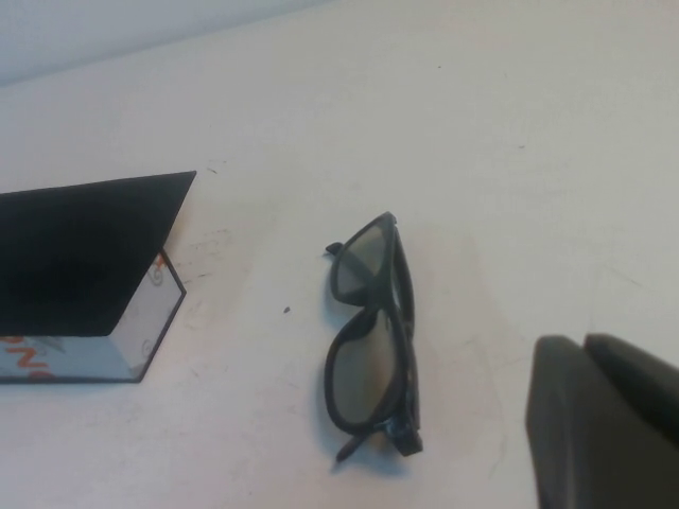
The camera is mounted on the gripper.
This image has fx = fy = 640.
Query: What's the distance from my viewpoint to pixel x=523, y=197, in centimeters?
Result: Maybe 37.9 cm.
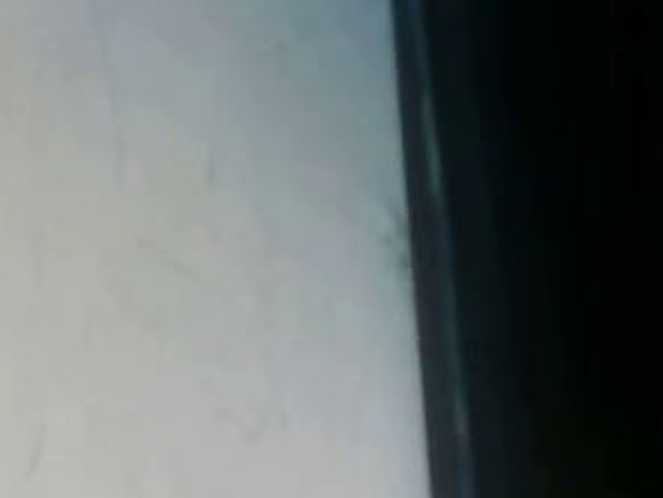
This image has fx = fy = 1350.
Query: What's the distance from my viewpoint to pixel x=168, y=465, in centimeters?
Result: Maybe 14.0 cm.
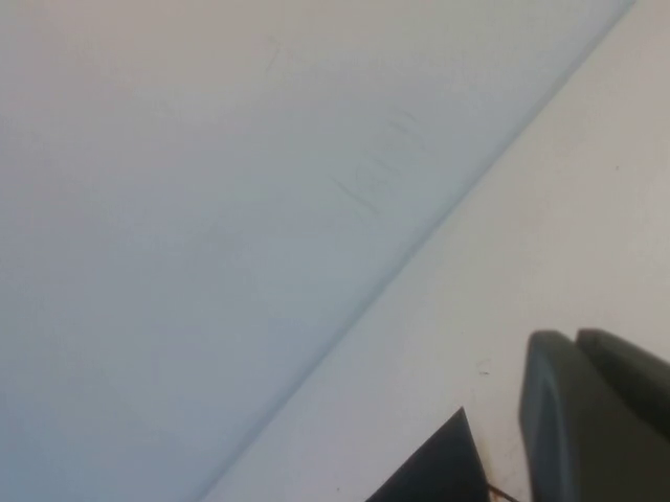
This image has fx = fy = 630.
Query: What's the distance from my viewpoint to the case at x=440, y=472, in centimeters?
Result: Maybe 42.5 cm.
